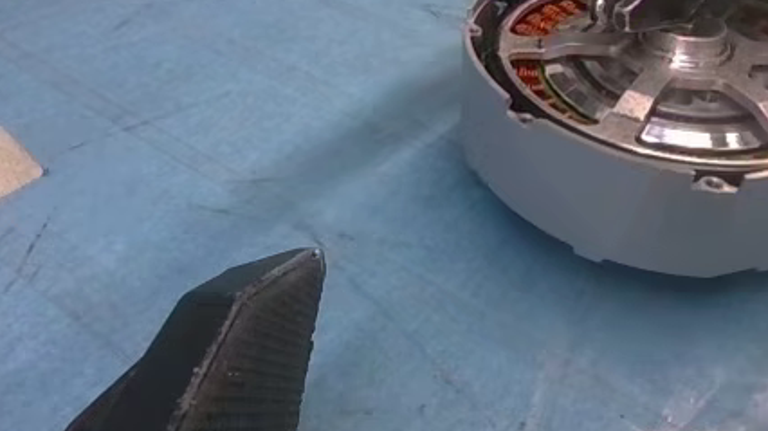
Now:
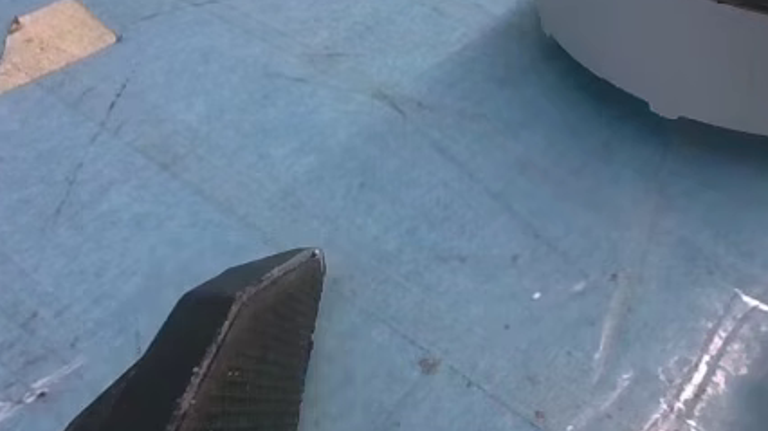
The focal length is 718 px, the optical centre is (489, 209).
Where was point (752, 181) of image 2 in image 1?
[673, 306]
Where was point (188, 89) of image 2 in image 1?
[109, 226]
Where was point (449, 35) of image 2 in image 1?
[378, 152]
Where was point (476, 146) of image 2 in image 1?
[394, 280]
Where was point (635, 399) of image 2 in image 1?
out of view
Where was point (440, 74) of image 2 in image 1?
[365, 198]
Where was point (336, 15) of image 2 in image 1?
[265, 135]
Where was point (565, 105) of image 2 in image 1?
[488, 227]
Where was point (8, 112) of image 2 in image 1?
out of view
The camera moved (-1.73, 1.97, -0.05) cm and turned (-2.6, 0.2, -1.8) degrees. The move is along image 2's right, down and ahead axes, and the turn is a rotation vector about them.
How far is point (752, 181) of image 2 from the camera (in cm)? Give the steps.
Same point in image 1: (673, 306)
Lens distortion: small
Without the rotation = (673, 306) rotated by (2.6, -0.2, 1.8) degrees = (667, 279)
Parallax in y = 279 − 181 = 98 px
Pixels from centre = 279 − 209 = 70 px
Depth = (focal length × move down − pixels from centre × move ahead) / parallax = (718 × 1.97 − 70 × (-0.05)) / 98 = (1414.46 − (-3.5)) / 98 = 1417.96 / 98 = 14.5 cm
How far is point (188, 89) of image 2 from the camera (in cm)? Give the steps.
Same point in image 1: (109, 226)
Lens distortion: small
Without the rotation = (109, 226) rotated by (2.6, -0.2, 1.8) degrees = (106, 181)
Parallax in y = 181 − 89 = 92 px
Pixels from centre = 181 − 209 = -28 px
Depth = (focal length × move down − pixels from centre × move ahead) / parallax = (718 × 1.97 − (-28) × (-0.05)) / 92 = (1414.46 − 1.4) / 92 = 1413.06 / 92 = 15.4 cm
